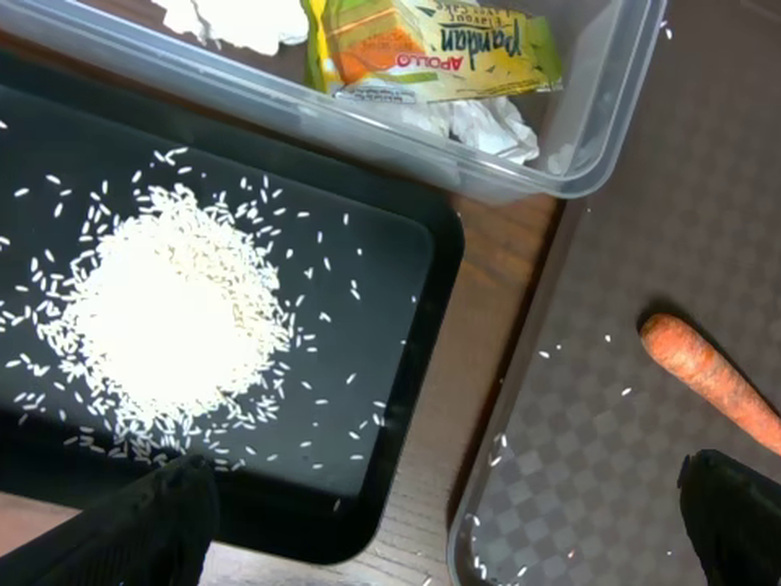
Q1. If the gripper moves 30 centimetres in the direction it points, is it still short of the yellow-green wrapper, or not?
A1. nope

Q2. If the gripper moves 40 centimetres in the direction it points, is it still short of the black tray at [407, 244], or not?
A2. nope

Q3. how much left or right till im lined up with the yellow-green wrapper
Use cm.
A3. left 0.6

Q4. Determine the vertical component, in the gripper camera image, of the yellow-green wrapper's offset from the gripper's pointing line. Use cm.
A4. up 7.1

Q5. Can you see if the black tray is left of the fingertips?
A5. yep

